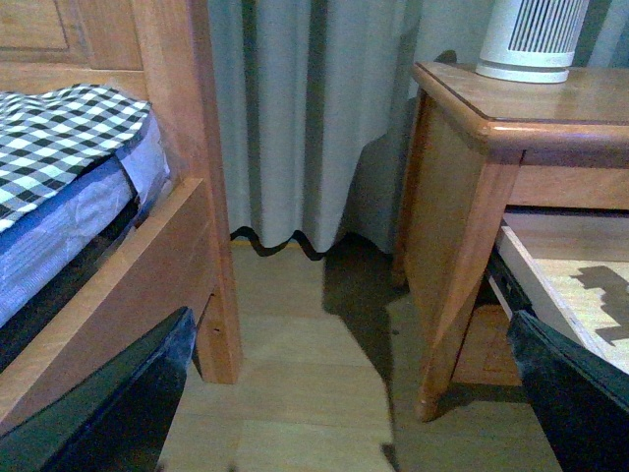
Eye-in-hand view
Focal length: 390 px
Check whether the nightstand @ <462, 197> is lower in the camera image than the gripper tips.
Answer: No.
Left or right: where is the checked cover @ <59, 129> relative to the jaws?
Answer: Left.
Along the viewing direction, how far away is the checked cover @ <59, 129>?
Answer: 32.0 centimetres.
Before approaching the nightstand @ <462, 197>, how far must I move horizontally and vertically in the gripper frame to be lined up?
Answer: Right 16.2 centimetres and down 11.1 centimetres.
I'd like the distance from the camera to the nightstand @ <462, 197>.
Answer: 44.9 centimetres.
